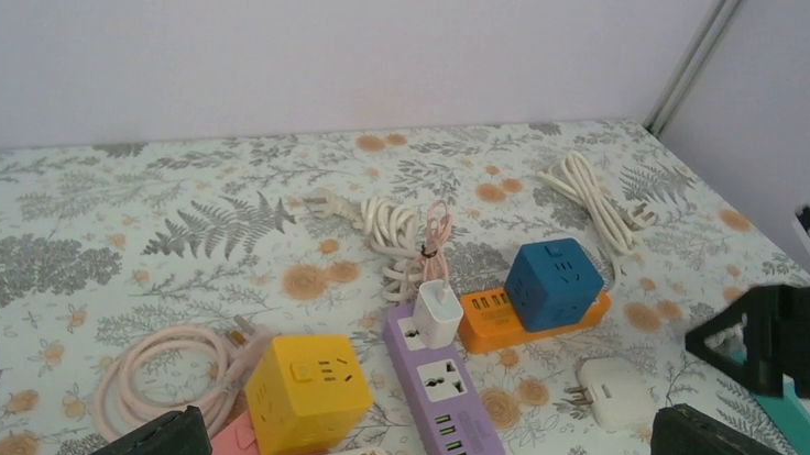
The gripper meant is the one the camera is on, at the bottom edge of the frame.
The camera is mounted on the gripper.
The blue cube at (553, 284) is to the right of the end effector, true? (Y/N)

Y

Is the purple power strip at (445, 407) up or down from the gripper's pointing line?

down

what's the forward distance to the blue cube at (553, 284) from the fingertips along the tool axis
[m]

0.289 metres

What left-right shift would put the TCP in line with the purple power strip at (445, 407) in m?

0.017 metres right

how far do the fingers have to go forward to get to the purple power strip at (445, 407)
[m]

0.222 metres

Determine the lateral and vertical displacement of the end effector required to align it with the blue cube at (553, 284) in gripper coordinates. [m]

0.109 metres right / 0.116 metres down

